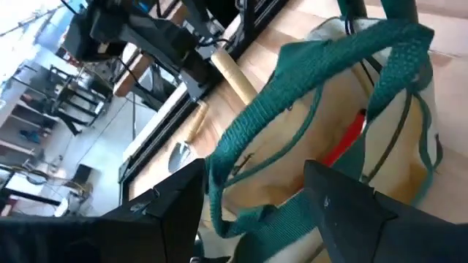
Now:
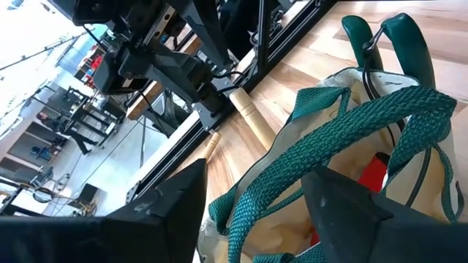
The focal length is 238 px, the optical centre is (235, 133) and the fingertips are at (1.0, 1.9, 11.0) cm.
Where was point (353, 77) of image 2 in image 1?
[337, 30]
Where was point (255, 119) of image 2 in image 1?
[239, 81]
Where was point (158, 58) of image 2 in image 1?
[133, 18]
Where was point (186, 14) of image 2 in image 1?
out of view
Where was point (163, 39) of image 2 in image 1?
[145, 8]
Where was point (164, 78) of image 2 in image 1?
[141, 40]
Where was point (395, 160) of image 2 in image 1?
[374, 104]
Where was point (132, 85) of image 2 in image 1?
[109, 50]
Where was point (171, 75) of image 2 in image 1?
[147, 36]
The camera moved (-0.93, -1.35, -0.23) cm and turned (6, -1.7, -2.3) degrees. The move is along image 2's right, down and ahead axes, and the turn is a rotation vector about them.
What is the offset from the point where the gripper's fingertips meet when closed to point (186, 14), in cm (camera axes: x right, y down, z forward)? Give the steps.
Same point in image 1: out of view, so can't triangulate
Depth ≈ 20.2 cm
Right of the camera = (x − centre x) × depth / focal length = (186 − 235) × 20.2 / 238 = -4.2 cm
Down from the camera = (y − centre y) × depth / focal length = (14 − 133) × 20.2 / 238 = -10.1 cm
From the fingertips = (right, down, depth) − fingertips = (-4.2, -10.1, 20.2) − (1.0, 1.9, 11.0) = (-5.2, -12.0, 9.2) cm
Would closing now pinch that exact spot? no
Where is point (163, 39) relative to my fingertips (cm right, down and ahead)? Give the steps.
Same point in image 1: (145, 8)
Lens distortion: small
Corrected for the turn = (145, 8) rotated by (-6, 1.7, 2.3) degrees = (161, 36)
Parallax in y = 36 − 39 = -3 px, too small to triangulate
Depth ≈ 24.8 cm
Right of the camera = (x − centre x) × depth / focal length = (163 − 235) × 24.8 / 238 = -7.5 cm
Down from the camera = (y − centre y) × depth / focal length = (39 − 133) × 24.8 / 238 = -9.8 cm
From the fingertips = (right, down, depth) − fingertips = (-7.5, -9.8, 24.8) − (1.0, 1.9, 11.0) = (-8.5, -11.7, 13.8) cm
Would closing now pinch that exact spot? no
